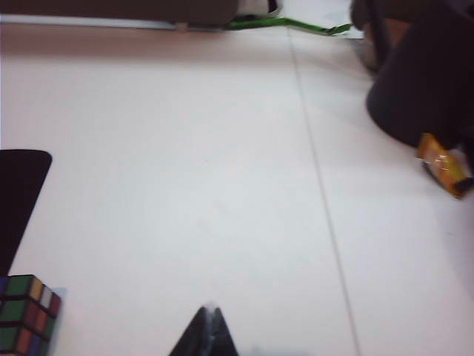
[INFO] sideways offset of the cube at <30, 305> from fingertips: 0.159m to the left
[INFO] gripper advance needed to reach the cube at <30, 305>: 0.108m
